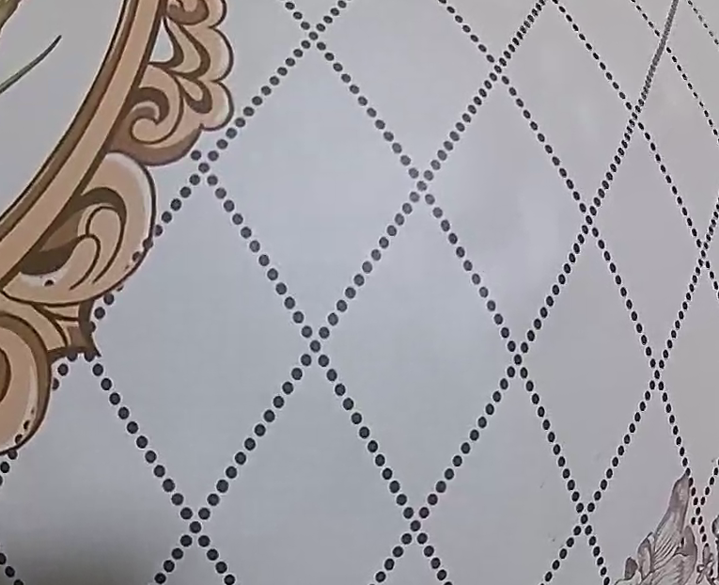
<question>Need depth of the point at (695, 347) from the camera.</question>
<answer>8 inches</answer>
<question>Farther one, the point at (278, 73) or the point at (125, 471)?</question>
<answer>the point at (278, 73)</answer>
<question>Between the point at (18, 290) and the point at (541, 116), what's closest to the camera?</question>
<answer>the point at (18, 290)</answer>
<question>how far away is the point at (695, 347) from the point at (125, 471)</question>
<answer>9 inches</answer>
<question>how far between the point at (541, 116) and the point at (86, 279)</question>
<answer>7 inches</answer>
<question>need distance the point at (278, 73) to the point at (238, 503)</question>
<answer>5 inches</answer>
